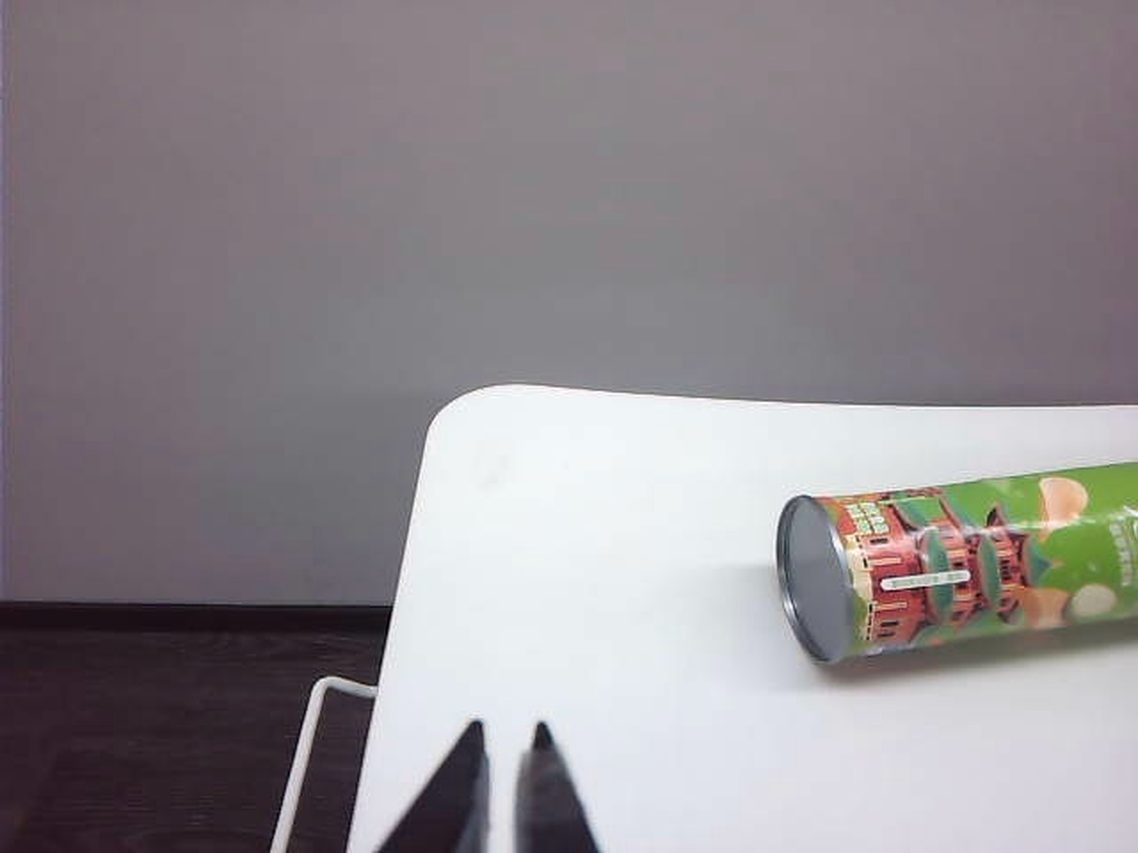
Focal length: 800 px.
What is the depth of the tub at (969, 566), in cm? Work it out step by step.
Real size ≈ 6.1 cm
Edge pixels: (953, 484), (970, 639)
Size in pixels = sqrt((970 - 953)^2 + (639 - 484)^2) = 156 px
Depth = focal length * real size / size in pixels = 800 * 6.1 / 156 = 31.3 cm
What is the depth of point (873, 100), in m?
0.717
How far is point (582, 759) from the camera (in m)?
0.305
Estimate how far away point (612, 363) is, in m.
0.895
